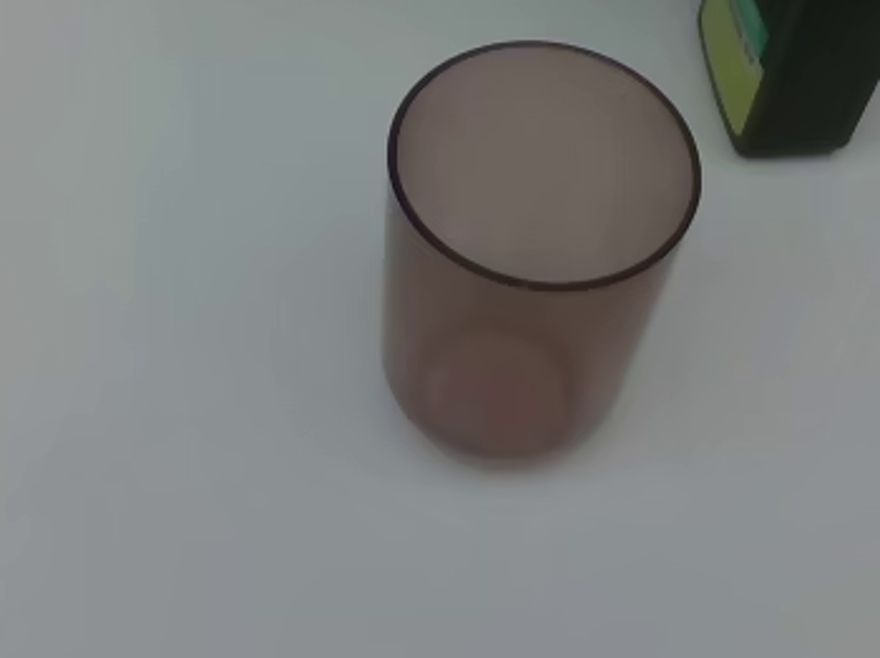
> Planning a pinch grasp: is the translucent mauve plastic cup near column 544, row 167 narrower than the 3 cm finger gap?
No
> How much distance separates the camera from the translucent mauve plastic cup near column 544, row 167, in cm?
38.5
